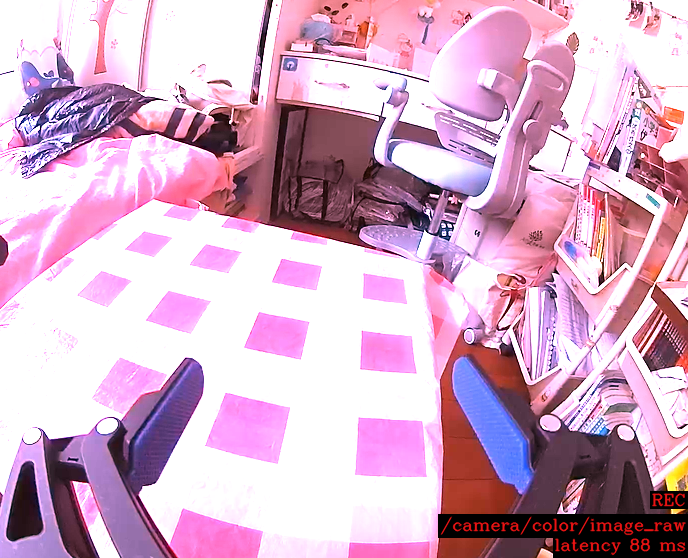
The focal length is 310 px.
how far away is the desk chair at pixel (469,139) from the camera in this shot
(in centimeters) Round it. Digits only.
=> 65
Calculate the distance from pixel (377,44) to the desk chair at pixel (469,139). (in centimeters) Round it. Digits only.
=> 107
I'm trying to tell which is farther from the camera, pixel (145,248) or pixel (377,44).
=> pixel (377,44)
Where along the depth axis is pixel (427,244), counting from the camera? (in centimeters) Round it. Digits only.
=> 96
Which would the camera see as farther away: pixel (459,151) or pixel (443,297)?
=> pixel (459,151)
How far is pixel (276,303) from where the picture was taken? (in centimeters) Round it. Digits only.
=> 34
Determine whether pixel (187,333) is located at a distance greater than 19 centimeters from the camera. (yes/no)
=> Yes.
